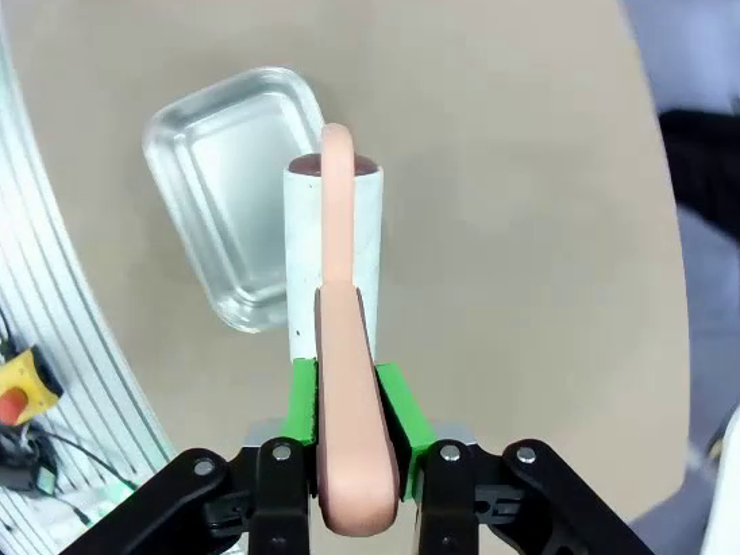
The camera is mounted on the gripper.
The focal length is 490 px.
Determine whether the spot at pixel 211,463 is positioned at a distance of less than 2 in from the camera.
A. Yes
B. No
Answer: B
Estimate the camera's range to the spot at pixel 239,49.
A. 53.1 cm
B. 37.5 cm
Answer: B
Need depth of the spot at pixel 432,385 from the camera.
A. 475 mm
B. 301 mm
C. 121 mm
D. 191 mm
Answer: A
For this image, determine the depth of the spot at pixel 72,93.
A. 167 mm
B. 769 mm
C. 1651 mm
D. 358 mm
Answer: D
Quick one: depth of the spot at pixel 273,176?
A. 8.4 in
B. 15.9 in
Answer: B
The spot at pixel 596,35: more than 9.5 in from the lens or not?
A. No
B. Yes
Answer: B
